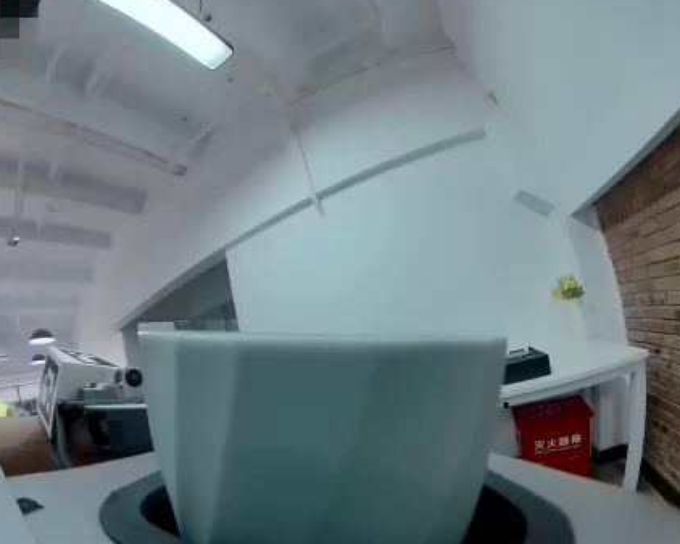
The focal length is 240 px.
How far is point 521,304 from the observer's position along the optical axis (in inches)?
47.93

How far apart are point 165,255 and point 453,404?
3.21 meters

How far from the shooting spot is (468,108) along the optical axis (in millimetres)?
1439

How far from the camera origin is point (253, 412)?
55 millimetres

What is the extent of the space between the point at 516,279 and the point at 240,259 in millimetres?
2047

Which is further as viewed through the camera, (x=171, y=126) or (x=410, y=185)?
(x=171, y=126)

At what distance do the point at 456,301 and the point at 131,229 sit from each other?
425.4cm

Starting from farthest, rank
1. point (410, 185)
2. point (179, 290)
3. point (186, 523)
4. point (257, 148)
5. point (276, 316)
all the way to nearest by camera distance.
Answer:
point (179, 290), point (257, 148), point (276, 316), point (410, 185), point (186, 523)

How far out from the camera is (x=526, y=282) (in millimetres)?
1226

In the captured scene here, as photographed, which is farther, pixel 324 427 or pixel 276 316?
pixel 276 316

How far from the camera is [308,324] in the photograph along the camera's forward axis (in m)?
1.72

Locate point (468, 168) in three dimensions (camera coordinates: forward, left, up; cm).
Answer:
(144.0, -80.3, 67.7)

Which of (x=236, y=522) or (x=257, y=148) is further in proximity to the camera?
(x=257, y=148)

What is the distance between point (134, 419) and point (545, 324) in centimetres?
168.0

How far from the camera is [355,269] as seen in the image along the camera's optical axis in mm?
1636

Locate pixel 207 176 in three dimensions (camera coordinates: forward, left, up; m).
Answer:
(2.327, 1.359, 1.042)

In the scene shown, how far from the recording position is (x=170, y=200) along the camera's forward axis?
259.1cm

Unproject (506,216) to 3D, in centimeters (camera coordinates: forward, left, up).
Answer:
(131.7, -98.6, 36.0)

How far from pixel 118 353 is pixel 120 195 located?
299.1 centimetres

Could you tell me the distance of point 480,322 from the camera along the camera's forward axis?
1.29 m

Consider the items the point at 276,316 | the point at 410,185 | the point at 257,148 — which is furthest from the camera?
the point at 257,148

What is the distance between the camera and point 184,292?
2946mm

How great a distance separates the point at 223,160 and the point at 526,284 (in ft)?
8.91
